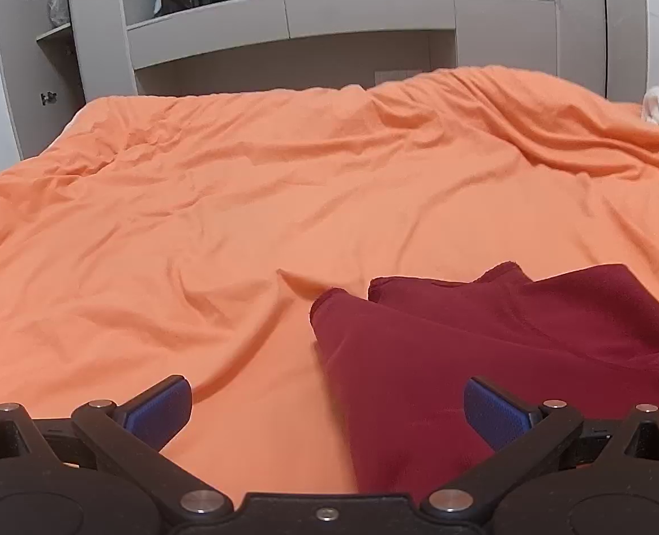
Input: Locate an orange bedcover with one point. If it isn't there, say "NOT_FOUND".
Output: column 210, row 205
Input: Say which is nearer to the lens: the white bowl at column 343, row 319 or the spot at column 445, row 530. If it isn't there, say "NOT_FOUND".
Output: NOT_FOUND
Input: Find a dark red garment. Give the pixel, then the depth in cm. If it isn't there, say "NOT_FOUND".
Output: column 493, row 352, 25.4 cm
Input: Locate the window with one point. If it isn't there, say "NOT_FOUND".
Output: NOT_FOUND
